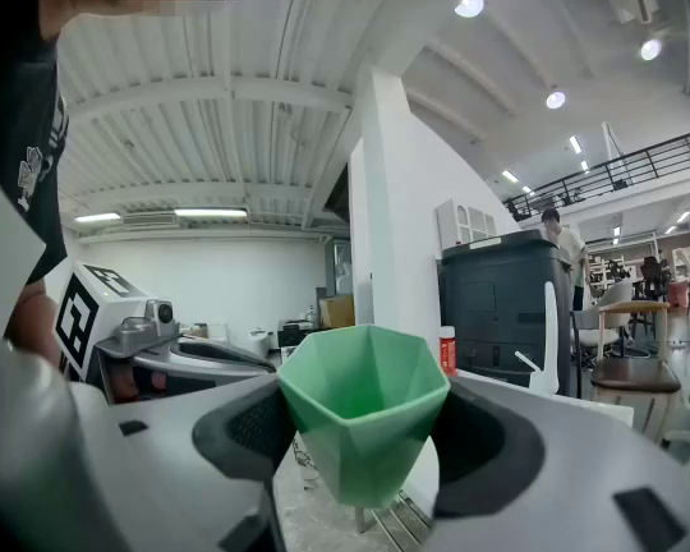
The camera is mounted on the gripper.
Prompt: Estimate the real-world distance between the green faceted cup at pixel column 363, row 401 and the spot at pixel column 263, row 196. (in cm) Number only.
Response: 330.4

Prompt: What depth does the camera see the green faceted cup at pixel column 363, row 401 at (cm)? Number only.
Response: 10.1

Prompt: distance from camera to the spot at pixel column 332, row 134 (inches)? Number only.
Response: 64.8

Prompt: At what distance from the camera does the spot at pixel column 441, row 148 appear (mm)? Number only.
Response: 2415

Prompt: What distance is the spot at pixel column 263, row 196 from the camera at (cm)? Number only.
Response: 283.7

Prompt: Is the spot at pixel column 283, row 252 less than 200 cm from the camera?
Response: nope

